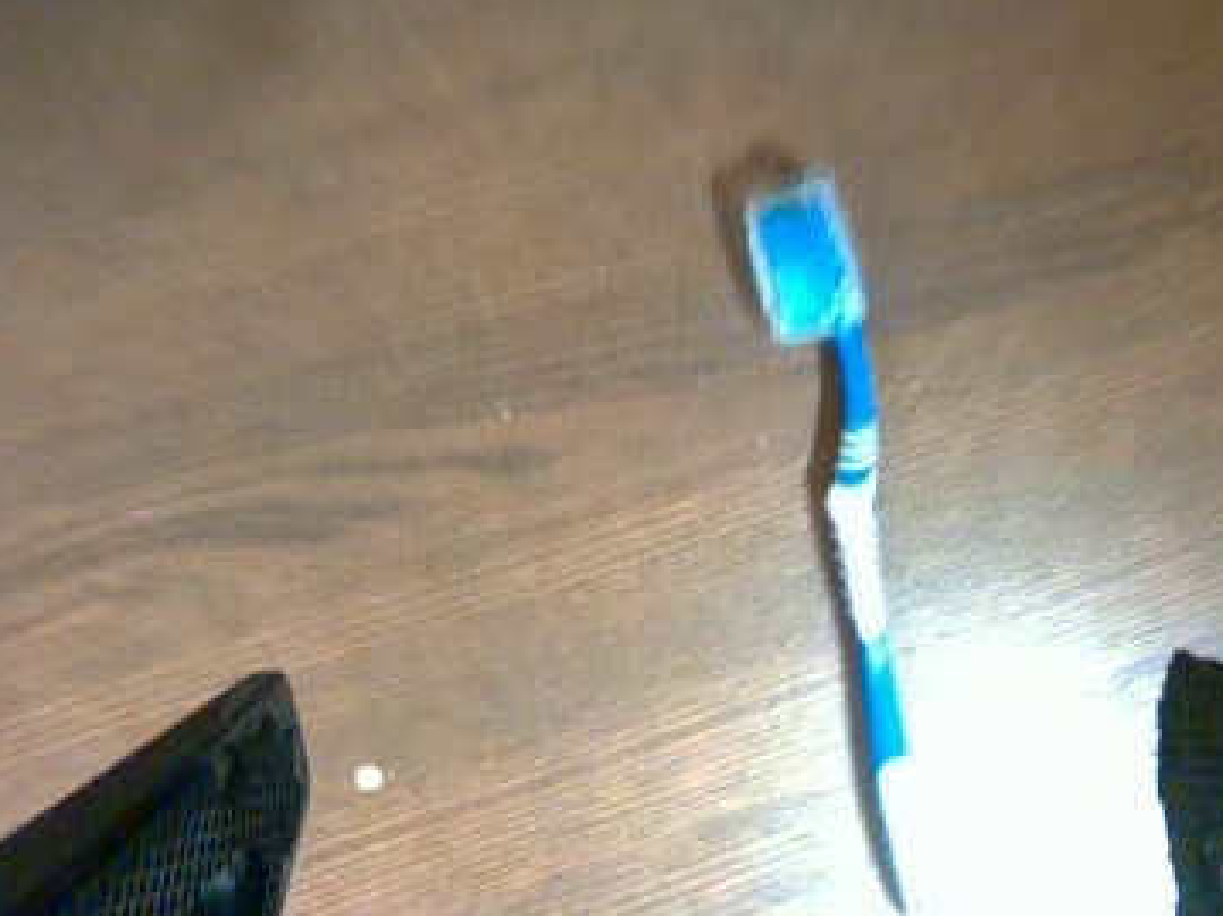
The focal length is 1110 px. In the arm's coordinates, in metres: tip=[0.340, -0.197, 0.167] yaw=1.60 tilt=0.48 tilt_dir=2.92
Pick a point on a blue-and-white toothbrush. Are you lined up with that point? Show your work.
Blue-and-white toothbrush: at (809, 277)
Spot straight below the gripper: (600, 498)
Gap right in the picture ≈ 0.049 m
Gap up in the picture ≈ 0.054 m
Picture right, in the arm's axes = (cos(yaw), sin(yaw)) = (cos(1.60), sin(1.60)) = (-0.029, 1.000)
Picture up, in the arm's axes = (-sin(yaw), cos(yaw)) = (-1.000, -0.029)
Move = gap right * picture right + gap up * picture up = 0.049 * (-0.029, 1.000) + 0.054 * (-1.000, -0.029) = (-0.055, 0.047) m
New position = tip + move = (0.340, -0.197) + (-0.055, 0.047) = (0.285, -0.150) m
Length of the move = sqrt((-0.055)^2 + 0.047^2) = 0.072 m
Lined up (within 0.02 m)? 0.072 >= 0.02, so no
